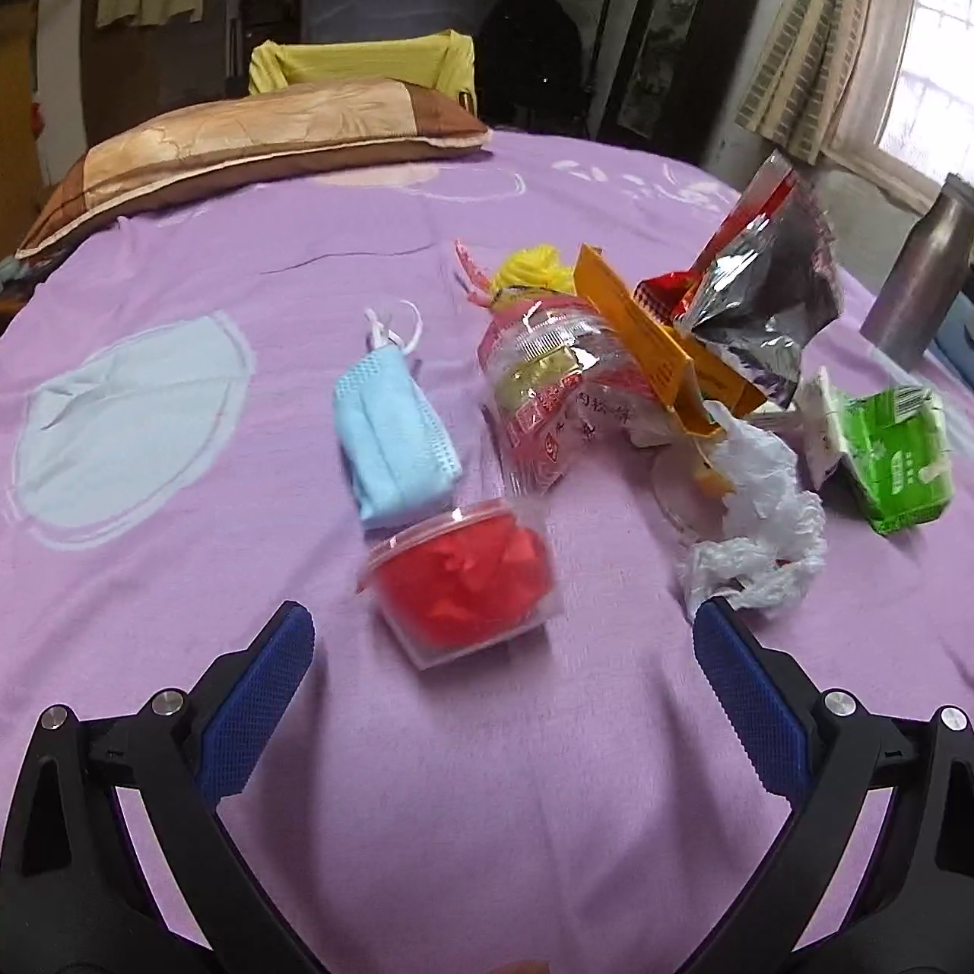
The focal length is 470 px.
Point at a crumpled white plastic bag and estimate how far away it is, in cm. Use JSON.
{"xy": [763, 517], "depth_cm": 13.1}
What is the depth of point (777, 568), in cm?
13.6
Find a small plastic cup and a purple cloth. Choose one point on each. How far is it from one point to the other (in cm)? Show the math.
Small plastic cup: pixel (462, 591), depth ~ 10.3 cm
Purple cloth: pixel (200, 410), depth ~ 18.2 cm
Difference in the image plane ~ 14.2 cm
Depth difference = 18.2 - 10.3 = 7.9 cm
Distance = sqrt(difference in the image plane**2 + depth difference**2) = sqrt(14.2**2 + 7.9**2) = 16.2 cm
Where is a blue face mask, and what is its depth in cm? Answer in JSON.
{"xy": [394, 441], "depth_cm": 14.6}
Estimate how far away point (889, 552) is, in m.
0.183
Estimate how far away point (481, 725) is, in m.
0.122
